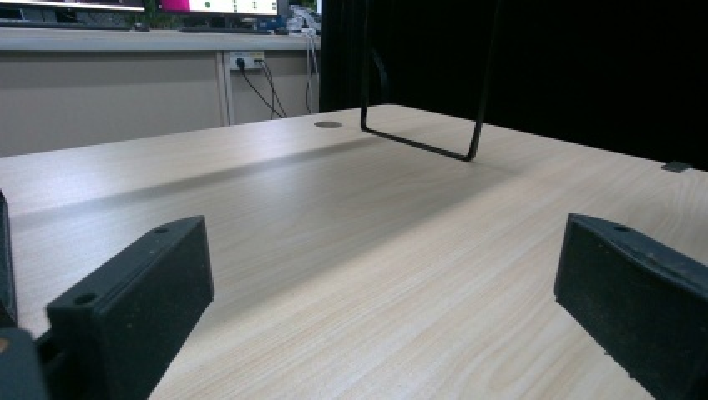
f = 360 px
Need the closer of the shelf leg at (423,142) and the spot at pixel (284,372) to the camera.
spot at pixel (284,372)

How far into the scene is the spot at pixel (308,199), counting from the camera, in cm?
34.8

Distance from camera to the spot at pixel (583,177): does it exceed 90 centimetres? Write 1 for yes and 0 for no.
0

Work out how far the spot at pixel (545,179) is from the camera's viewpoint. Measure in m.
0.424

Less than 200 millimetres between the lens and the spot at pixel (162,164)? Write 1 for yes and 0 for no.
0

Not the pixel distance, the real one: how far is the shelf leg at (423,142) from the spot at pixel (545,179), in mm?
181

